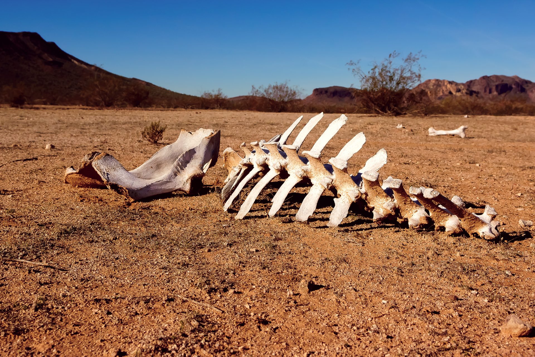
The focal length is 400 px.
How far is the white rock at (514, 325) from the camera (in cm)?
195.7
